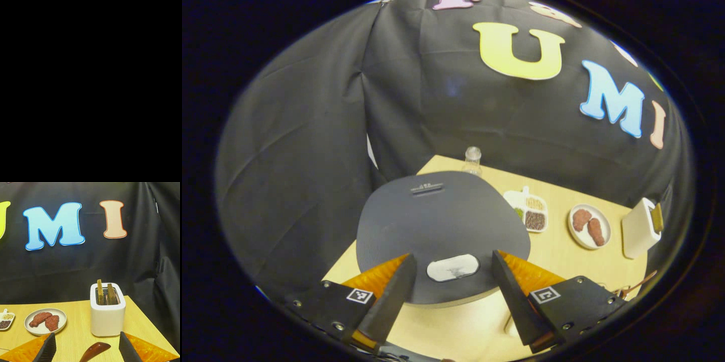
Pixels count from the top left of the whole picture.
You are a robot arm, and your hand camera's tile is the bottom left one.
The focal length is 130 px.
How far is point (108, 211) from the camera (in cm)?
73.5
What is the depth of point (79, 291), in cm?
84.3
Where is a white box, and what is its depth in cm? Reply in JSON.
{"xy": [107, 314], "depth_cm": 42.0}
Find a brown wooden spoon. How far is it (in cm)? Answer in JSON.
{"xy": [84, 361], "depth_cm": 22.3}
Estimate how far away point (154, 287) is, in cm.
87.7
